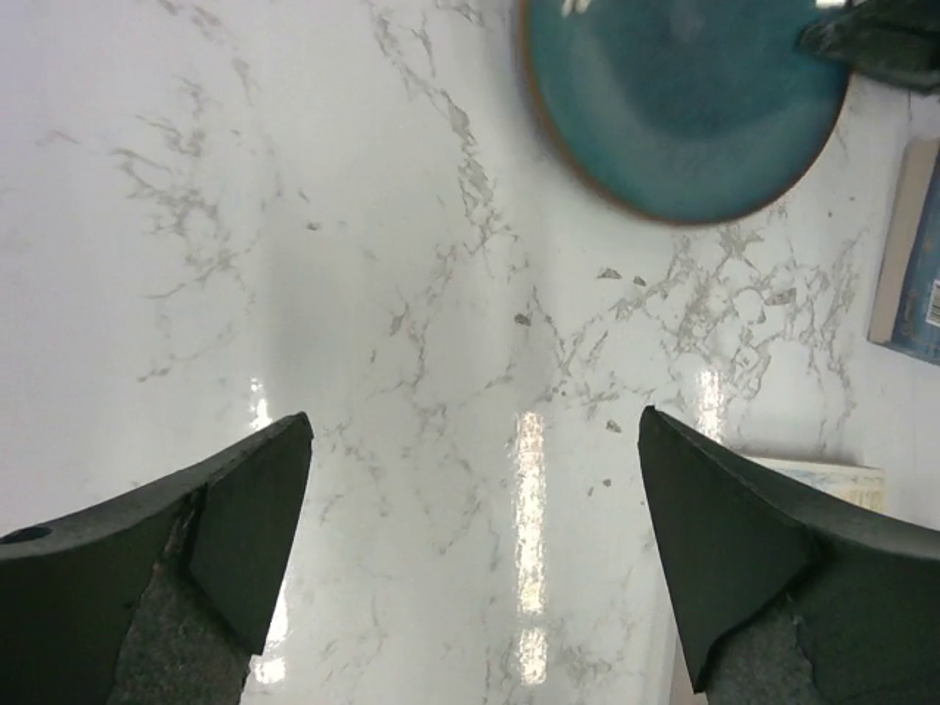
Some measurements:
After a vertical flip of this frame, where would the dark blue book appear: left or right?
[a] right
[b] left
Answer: a
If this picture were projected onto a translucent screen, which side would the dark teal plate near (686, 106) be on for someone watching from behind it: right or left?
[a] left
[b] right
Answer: a
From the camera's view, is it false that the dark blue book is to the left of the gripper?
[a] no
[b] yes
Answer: b
